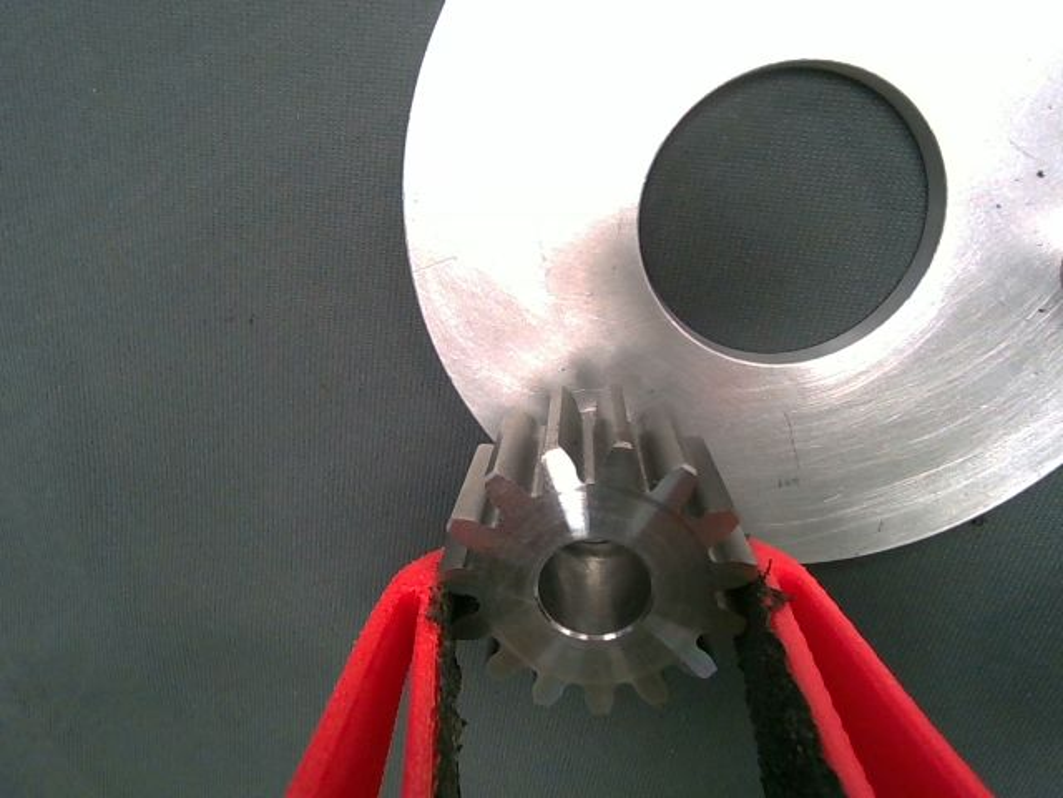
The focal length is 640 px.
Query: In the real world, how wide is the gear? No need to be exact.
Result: Roughly 40 millimeters.
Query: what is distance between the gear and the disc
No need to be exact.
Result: Roughly 52 millimeters.
